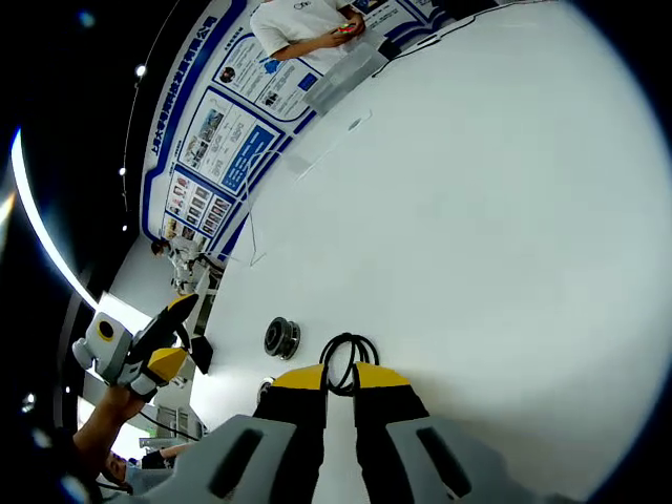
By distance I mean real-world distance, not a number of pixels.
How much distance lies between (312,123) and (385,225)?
2206 mm

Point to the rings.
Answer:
(349, 352)

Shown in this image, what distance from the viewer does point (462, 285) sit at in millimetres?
111

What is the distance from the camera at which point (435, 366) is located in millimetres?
100

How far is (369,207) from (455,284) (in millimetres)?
133

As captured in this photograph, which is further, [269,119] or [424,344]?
[269,119]

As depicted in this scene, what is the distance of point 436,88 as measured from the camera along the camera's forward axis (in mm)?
239

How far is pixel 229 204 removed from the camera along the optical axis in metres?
2.73

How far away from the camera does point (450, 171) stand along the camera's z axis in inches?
6.12

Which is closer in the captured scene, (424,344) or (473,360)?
(473,360)

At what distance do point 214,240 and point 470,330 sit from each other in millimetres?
3889

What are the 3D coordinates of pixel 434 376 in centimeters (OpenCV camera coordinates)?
(4.9, 6.1, 9.8)

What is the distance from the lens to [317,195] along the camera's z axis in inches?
14.29

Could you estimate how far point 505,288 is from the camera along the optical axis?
9.0 centimetres

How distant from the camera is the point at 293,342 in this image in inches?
7.87

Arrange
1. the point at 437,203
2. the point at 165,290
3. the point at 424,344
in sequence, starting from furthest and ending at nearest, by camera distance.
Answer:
the point at 165,290, the point at 437,203, the point at 424,344

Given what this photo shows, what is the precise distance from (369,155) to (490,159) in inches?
7.50

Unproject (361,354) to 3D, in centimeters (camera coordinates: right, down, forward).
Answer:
(1.4, 6.3, 13.8)
